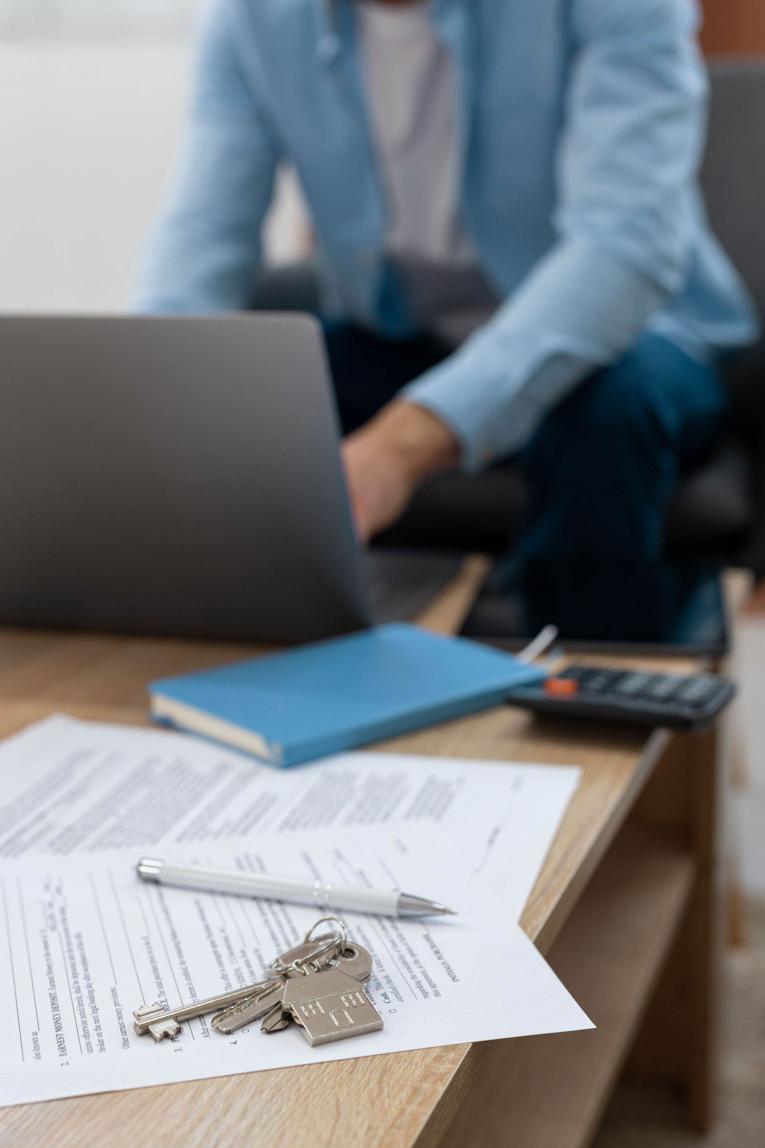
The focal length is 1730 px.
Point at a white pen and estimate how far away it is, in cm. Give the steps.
Pixel: (289, 890)
Edges: (136, 867), (454, 913)
Apparent span = sqrt((454 - 136)**2 + (913 - 867)**2) = 321 px
True span ~ 13.7 cm
Depth = focal length * true span / apparent span = 1730 * 13.7 / 321 = 73.8 cm
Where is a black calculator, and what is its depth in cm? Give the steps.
Pixel: (628, 696)
Edges: (509, 694), (730, 700)
Apparent span = sqrt((730 - 509)**2 + (700 - 694)**2) = 221 px
True span ~ 12.2 cm
Depth = focal length * true span / apparent span = 1730 * 12.2 / 221 = 95.5 cm
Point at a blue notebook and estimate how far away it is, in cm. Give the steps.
Pixel: (338, 694)
Edges: (153, 714), (538, 669)
Apparent span = sqrt((538 - 153)**2 + (714 - 669)**2) = 388 px
True span ~ 22.2 cm
Depth = focal length * true span / apparent span = 1730 * 22.2 / 388 = 99.0 cm
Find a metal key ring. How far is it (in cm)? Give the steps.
Pixel: (319, 952)
Edges: (275, 971), (346, 929)
Apparent span = sqrt((346 - 275)**2 + (971 - 929)**2) = 82 px
True span ~ 3.3 cm
Depth = focal length * true span / apparent span = 1730 * 3.3 / 82 = 69.6 cm
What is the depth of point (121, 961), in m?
0.69
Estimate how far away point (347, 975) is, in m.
0.67
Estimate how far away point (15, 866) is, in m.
0.78
